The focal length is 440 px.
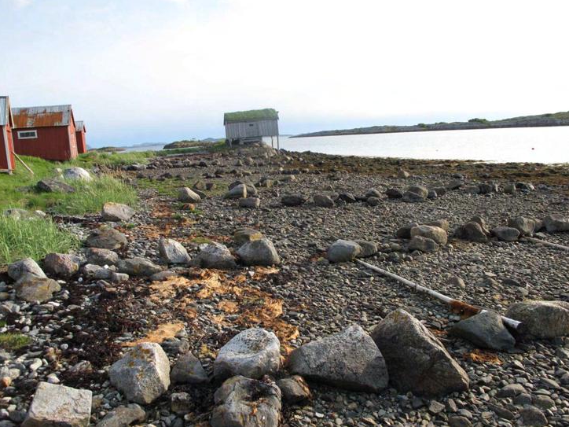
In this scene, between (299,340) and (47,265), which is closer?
(299,340)

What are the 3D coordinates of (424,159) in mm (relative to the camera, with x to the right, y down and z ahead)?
(12905, -4988, 40843)

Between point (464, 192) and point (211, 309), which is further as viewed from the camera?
point (464, 192)

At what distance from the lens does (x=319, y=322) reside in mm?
5885

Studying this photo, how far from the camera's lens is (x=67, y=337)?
5045mm

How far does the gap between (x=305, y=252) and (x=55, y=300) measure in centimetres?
471

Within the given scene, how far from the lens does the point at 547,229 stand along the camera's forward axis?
35.8ft

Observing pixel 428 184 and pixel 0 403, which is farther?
pixel 428 184

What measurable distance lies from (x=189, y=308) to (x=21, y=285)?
2.27m

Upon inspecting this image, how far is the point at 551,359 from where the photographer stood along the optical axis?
4888mm

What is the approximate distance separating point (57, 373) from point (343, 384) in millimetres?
2826

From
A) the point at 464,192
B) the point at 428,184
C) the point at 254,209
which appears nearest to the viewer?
the point at 254,209

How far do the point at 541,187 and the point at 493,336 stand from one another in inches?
682

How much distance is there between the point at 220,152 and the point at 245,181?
3046 cm

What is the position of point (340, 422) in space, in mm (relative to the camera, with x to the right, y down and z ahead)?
(493, 1834, 3894)

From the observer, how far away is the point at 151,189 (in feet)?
64.6

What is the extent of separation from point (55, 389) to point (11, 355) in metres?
1.21

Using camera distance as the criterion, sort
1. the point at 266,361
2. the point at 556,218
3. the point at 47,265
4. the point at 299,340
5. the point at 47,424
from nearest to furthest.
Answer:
the point at 47,424
the point at 266,361
the point at 299,340
the point at 47,265
the point at 556,218

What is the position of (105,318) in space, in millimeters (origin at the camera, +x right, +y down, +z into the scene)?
(-2230, 1304, 5526)

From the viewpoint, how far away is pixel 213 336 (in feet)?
17.4

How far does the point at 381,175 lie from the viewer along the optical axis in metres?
25.8

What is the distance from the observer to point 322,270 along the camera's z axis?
8.02 m

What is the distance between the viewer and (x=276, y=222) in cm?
1208
